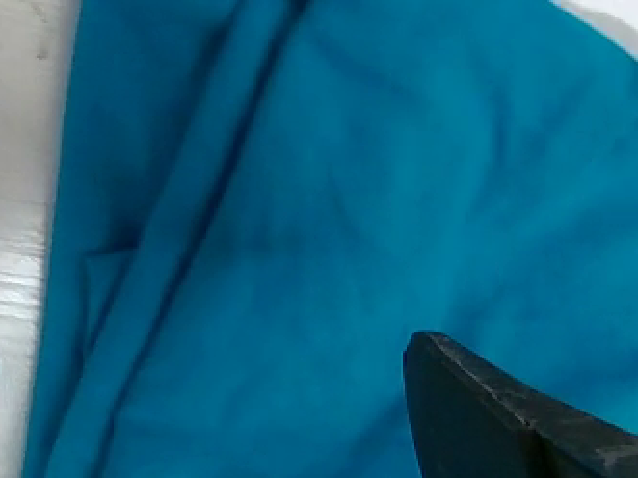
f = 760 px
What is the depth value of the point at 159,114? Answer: 16.0 cm
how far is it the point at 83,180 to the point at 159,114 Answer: 2.2 cm
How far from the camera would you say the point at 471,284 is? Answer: 20.5 cm
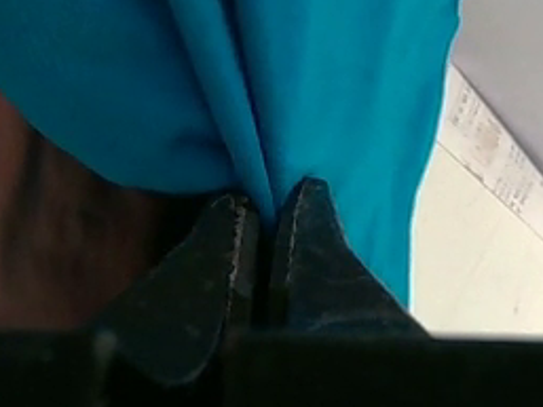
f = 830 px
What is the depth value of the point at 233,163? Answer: 13.7 cm
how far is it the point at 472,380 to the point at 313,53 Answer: 10.6 cm
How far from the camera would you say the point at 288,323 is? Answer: 8.5 cm
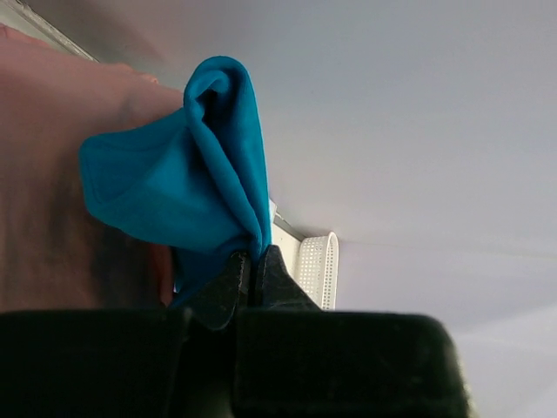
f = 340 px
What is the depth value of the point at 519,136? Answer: 36.1 cm
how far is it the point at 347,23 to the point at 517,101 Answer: 17.9 cm
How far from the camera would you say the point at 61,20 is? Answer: 27.4 cm
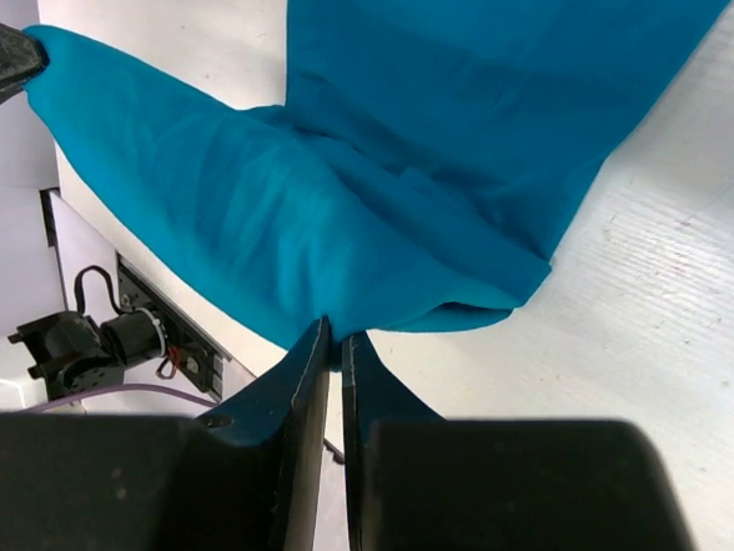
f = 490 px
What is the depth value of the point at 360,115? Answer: 30.4 cm
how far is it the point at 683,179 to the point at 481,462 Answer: 23.1 cm
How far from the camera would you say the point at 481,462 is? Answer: 3.3 cm
